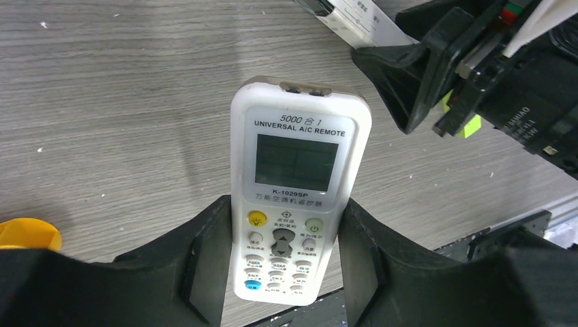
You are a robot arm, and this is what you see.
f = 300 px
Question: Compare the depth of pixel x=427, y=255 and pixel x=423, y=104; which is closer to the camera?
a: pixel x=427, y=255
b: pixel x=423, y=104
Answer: a: pixel x=427, y=255

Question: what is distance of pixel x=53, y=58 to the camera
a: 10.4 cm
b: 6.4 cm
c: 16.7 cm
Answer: c: 16.7 cm

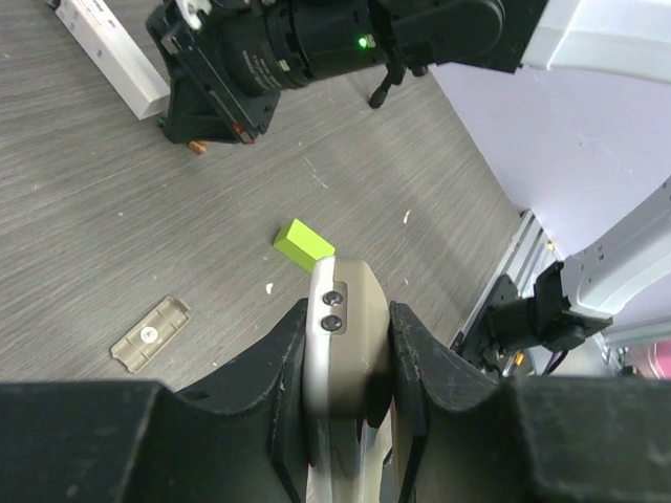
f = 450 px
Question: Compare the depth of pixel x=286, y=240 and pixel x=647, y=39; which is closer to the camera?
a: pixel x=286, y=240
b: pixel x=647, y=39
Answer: b: pixel x=647, y=39

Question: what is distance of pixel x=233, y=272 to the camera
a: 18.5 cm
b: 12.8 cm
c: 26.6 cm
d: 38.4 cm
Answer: d: 38.4 cm

